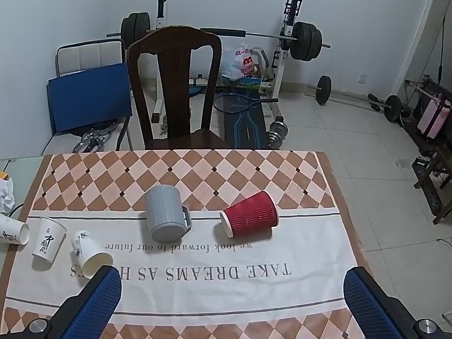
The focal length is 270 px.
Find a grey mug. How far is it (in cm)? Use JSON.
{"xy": [166, 219], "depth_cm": 53.8}
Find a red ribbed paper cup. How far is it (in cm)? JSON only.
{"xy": [250, 219], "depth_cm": 57.9}
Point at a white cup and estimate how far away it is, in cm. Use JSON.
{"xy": [91, 254], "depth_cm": 46.7}
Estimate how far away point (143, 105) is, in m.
1.16
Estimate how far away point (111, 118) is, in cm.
130.1
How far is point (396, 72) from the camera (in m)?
2.43
